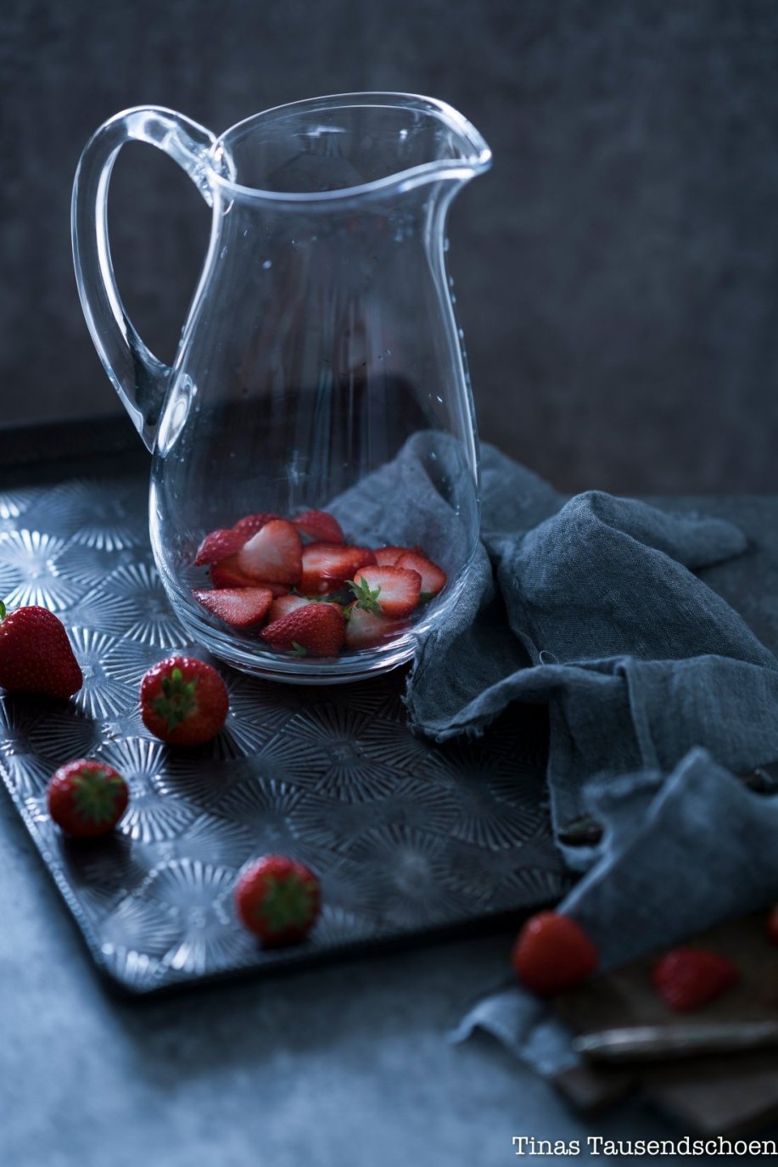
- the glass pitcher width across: 14.4 cm.
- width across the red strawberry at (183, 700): 3.5 cm.
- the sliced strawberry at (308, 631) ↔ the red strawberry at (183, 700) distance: 6.4 cm.
